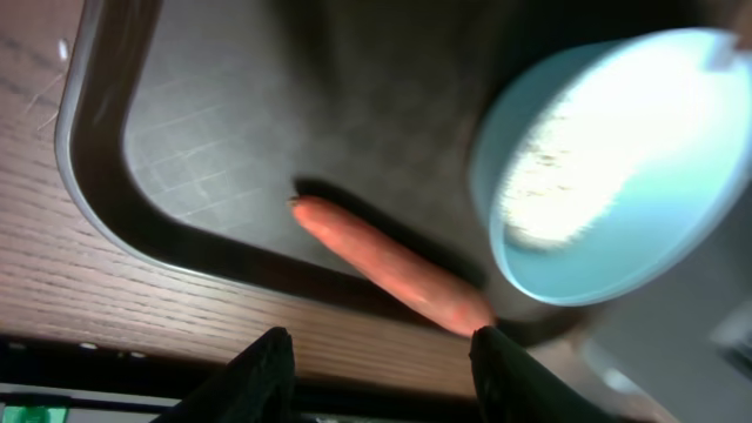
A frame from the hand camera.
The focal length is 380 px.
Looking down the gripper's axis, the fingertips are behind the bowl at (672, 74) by 3.3 in.
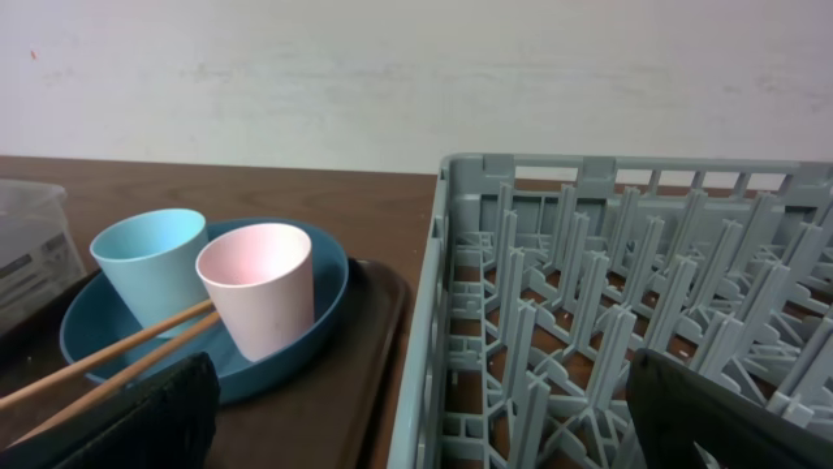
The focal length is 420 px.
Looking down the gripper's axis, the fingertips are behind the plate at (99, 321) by 7.1 in.
